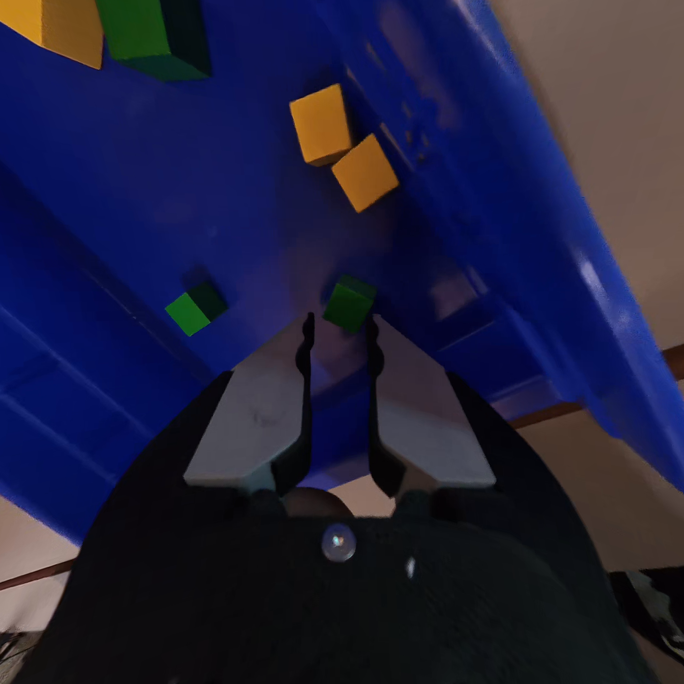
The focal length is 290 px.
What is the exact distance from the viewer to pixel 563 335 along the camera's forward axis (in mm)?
68

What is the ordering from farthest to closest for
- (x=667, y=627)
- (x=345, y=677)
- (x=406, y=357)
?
(x=667, y=627) → (x=406, y=357) → (x=345, y=677)

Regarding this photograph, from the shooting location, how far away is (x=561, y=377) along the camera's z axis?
0.305ft

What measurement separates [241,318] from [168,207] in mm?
70

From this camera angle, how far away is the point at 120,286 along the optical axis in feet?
0.610

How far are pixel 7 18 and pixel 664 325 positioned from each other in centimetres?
30.1

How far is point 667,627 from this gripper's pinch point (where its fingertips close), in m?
0.796

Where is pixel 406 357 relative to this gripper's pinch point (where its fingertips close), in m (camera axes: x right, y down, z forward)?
(0.023, 0.020, -0.052)

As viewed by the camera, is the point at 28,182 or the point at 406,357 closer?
the point at 406,357

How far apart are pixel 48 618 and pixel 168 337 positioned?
91.9 cm

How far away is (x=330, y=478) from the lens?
0.158 m

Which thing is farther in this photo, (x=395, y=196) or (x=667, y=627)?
(x=667, y=627)

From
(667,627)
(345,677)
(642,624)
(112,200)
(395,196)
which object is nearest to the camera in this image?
(345,677)

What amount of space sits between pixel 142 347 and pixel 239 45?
172 millimetres

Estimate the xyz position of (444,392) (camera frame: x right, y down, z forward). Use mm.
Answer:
(31, 15, 86)

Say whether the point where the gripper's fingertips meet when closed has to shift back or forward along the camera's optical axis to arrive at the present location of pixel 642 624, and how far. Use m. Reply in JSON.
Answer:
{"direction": "forward", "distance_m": 0.258}

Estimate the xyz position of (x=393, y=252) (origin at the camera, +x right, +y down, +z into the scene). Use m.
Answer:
(0.026, -0.045, 0.144)

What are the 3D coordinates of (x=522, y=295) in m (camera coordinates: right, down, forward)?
(0.047, -0.012, 0.074)

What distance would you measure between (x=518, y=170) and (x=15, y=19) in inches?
7.39

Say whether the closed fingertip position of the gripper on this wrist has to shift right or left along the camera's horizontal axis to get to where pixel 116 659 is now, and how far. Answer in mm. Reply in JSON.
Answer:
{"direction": "left", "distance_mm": 30}

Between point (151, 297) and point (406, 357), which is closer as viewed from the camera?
point (406, 357)

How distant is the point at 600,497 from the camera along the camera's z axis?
18.8 cm

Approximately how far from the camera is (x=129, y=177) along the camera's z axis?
6.02 inches

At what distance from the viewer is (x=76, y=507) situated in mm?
138

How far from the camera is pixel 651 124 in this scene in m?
0.106

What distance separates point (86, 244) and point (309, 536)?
218 millimetres

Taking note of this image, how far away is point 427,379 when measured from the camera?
91 mm
